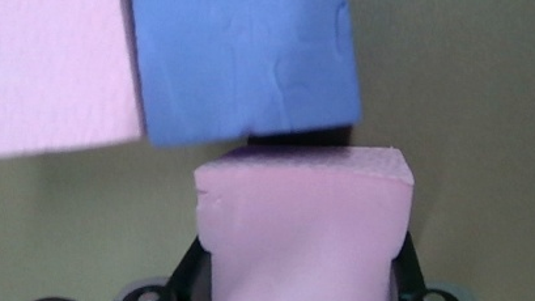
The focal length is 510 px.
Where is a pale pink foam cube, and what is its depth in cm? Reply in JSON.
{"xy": [304, 224], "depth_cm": 13.4}
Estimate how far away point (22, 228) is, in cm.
20.2
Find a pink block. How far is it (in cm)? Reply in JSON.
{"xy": [22, 24], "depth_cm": 14.0}
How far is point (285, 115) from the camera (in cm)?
14.1
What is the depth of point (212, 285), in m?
0.14
